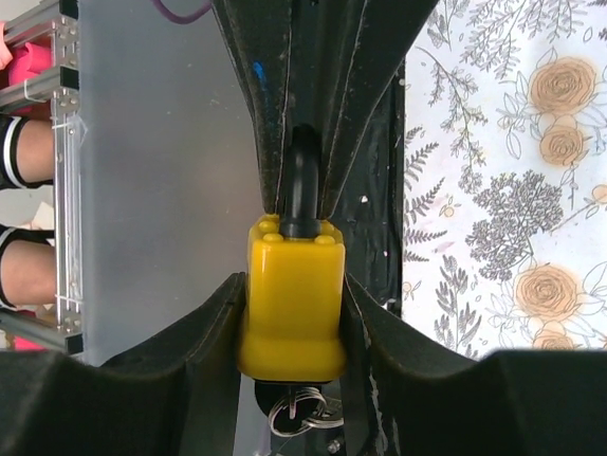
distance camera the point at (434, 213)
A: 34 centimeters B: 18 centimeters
A
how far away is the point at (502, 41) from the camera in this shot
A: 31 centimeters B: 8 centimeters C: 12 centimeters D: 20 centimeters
A
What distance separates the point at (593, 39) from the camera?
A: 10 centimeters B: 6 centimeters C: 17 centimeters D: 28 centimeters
D
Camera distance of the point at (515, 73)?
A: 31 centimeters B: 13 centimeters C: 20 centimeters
A
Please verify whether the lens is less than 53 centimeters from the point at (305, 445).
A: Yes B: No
A
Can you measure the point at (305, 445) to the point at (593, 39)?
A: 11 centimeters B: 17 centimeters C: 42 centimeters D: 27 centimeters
C
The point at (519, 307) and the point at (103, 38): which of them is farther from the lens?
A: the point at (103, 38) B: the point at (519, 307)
A
